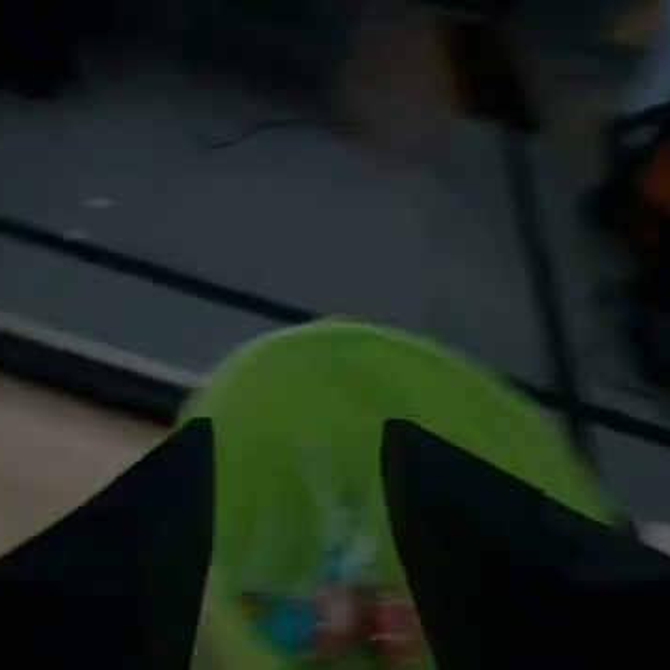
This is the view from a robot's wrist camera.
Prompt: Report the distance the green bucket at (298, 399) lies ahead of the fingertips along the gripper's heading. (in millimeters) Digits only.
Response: 133

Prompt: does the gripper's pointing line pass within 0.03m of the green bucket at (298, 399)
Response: No

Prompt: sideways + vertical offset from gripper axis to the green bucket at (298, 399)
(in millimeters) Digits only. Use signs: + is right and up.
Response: 11, -57

